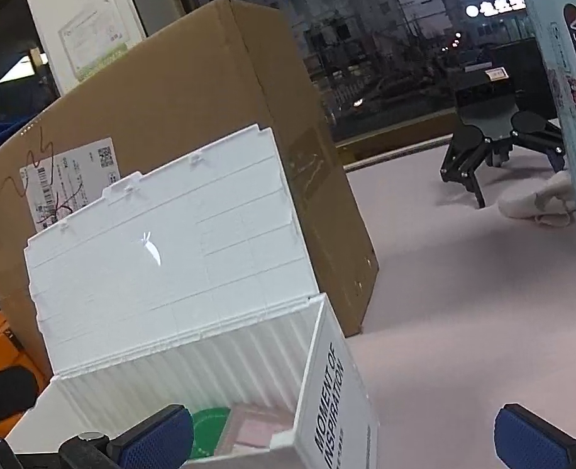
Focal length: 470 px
Question: Which has the larger distance to the camera, pixel (x=514, y=359) or pixel (x=232, y=26)?
Answer: pixel (x=232, y=26)

Question: Which has the larger distance to the camera, pixel (x=242, y=233) or pixel (x=444, y=17)?
Answer: pixel (x=444, y=17)

Question: Which has the larger distance to the camera, pixel (x=343, y=71) or pixel (x=566, y=332)?
Answer: pixel (x=343, y=71)

Question: At what distance from the camera does pixel (x=285, y=235) appear (cm)? Digits only.
Answer: 25.2

Question: Between pixel (x=285, y=235) and pixel (x=566, y=332), what's the distance (cm)? Digits only.
Answer: 19.4

